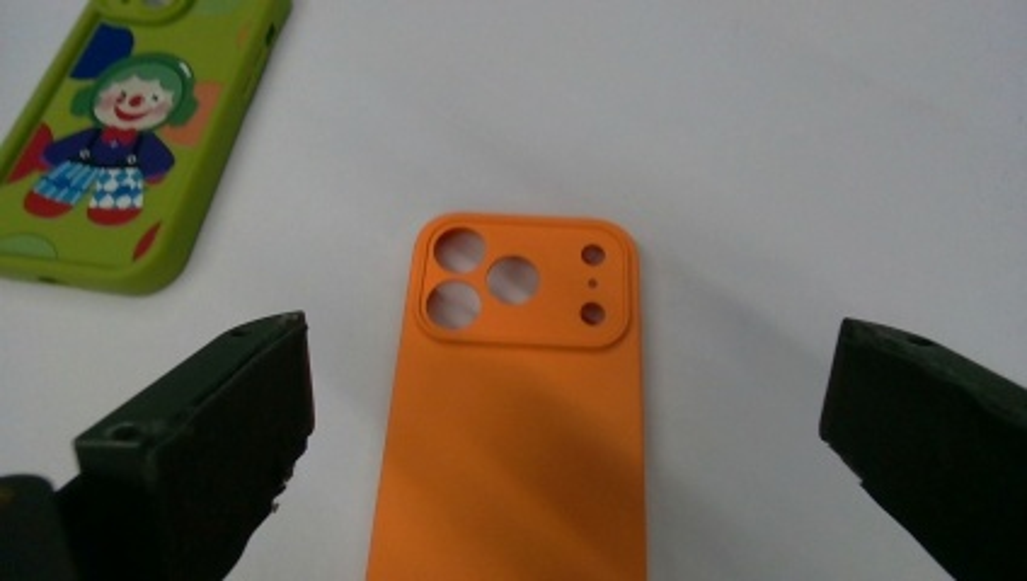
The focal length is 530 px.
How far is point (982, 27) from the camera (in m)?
0.216
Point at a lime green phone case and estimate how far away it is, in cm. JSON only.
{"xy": [119, 141], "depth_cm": 19.2}
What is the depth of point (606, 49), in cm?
21.9
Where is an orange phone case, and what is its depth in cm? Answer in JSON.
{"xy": [512, 487], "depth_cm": 14.7}
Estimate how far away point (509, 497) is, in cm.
14.6
